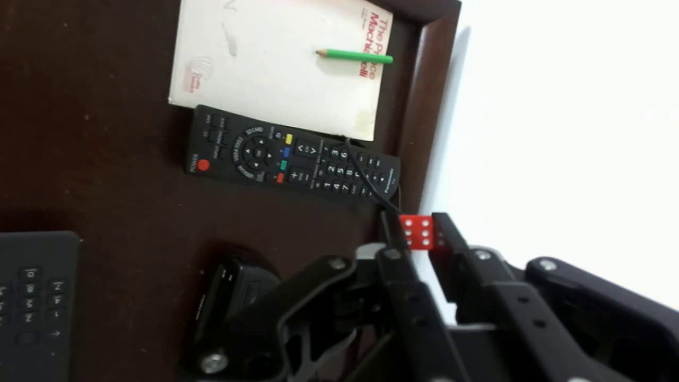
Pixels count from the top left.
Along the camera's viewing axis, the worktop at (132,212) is 27.7cm out.
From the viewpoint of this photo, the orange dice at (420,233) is 15.8cm away.
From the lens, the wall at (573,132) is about 36.4cm away.
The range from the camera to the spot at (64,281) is 23.9cm.
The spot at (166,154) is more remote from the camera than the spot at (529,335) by 20.0cm.
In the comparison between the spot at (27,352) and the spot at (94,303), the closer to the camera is the spot at (27,352).
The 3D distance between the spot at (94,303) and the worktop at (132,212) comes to 6.9cm.
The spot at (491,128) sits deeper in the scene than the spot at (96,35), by 17.7cm.
